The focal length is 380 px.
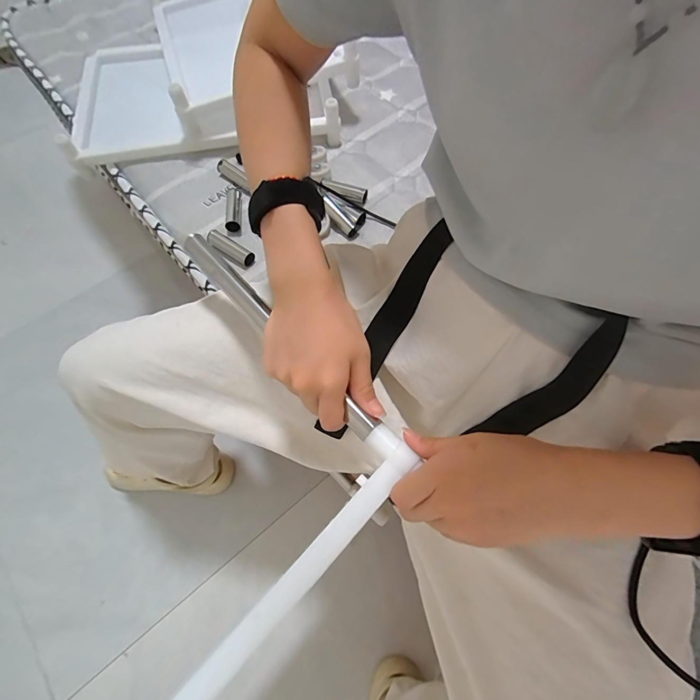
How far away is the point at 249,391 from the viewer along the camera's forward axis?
1.317 feet

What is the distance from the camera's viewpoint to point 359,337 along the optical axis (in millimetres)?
289

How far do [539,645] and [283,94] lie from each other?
0.466m

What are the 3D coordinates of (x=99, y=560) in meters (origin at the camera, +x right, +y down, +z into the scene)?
(-0.491, 0.412, 0.746)

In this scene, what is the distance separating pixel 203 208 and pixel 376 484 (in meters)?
0.534

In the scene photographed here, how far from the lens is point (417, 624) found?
67.2 cm

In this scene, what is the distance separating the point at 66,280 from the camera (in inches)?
60.98

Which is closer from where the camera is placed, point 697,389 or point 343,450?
point 697,389

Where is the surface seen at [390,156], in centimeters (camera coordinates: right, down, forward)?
(7.0, -32.9, 64.6)

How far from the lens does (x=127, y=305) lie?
1.090 m

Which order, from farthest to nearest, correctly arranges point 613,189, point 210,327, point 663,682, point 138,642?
point 138,642 > point 210,327 > point 663,682 > point 613,189

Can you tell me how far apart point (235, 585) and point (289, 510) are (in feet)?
0.529

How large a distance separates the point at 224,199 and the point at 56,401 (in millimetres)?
690

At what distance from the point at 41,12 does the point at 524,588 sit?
152.1cm

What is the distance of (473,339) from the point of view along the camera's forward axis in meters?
0.303

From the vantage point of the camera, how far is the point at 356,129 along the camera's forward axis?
0.689 metres

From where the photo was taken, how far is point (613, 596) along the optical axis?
0.279 m

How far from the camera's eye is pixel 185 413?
0.403 metres

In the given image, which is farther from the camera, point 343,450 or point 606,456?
point 343,450

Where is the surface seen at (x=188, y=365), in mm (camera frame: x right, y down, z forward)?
(-167, 16, 394)

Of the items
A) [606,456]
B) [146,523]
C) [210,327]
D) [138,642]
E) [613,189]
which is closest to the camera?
[613,189]

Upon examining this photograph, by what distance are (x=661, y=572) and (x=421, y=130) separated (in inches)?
26.33

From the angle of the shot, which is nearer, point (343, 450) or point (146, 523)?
point (343, 450)
